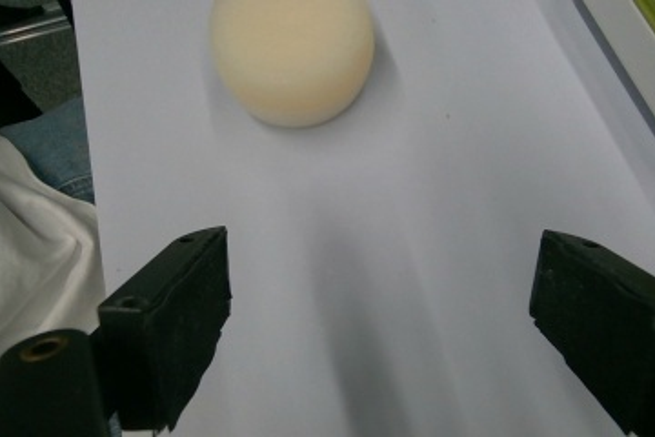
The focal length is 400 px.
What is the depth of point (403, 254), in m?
0.158
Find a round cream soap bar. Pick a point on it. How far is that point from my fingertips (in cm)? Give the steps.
Where the fingertips would meet: pixel (372, 241), depth ≈ 11.2 cm
Round cream soap bar: pixel (292, 57), depth ≈ 14.3 cm
Ahead = object depth − fingertip depth = 14.3 − 11.2 = 3.1 cm
Right of the fingertips ≈ -2.7 cm
Down from the fingertips ≈ -6.5 cm
Total distance = √(ahead² + right² + down²) = √(3.1² + (-2.7)² + (-6.5)²) = 7.7 cm
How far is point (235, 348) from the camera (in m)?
0.152
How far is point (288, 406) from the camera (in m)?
0.145
